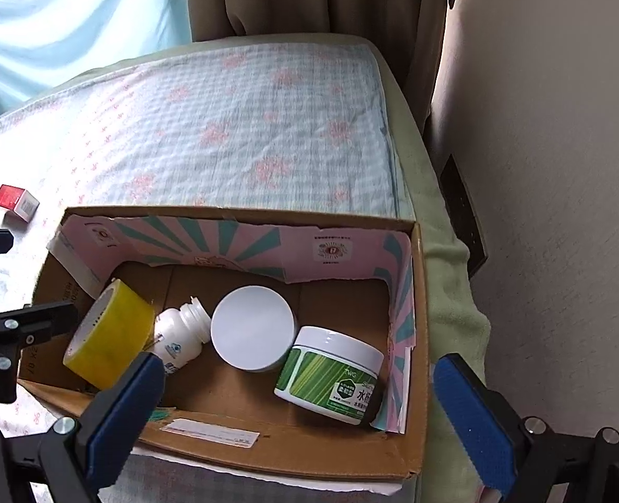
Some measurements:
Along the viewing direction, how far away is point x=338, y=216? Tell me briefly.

Its depth is about 221 mm.

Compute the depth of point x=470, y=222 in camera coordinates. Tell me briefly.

I'd say 565 mm.

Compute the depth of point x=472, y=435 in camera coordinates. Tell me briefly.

It's about 75 mm away.

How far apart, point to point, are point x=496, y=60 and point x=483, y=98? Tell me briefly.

Straight line: 84 mm.

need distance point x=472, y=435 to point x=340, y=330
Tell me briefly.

approx 203 mm

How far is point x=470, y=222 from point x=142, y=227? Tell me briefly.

555 mm

